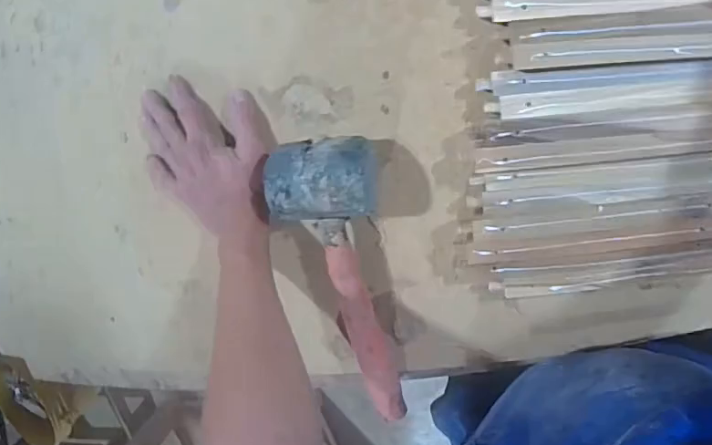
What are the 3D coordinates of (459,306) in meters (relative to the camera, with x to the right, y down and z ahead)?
(0.097, 0.081, 0.531)

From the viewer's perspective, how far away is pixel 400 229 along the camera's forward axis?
1.714ft

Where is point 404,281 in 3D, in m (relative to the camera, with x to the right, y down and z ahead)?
(0.045, 0.056, 0.538)

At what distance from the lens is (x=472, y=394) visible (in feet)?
1.958

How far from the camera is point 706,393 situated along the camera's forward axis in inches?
12.59

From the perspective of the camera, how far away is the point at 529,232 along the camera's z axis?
463mm

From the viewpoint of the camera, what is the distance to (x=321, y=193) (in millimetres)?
453

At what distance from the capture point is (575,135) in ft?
1.406

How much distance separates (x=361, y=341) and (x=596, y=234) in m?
0.242

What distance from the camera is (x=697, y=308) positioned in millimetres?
479

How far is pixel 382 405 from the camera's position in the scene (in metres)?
0.554

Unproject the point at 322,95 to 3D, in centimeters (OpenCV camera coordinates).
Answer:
(-3.3, -11.3, 50.5)

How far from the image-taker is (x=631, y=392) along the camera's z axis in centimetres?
34.1
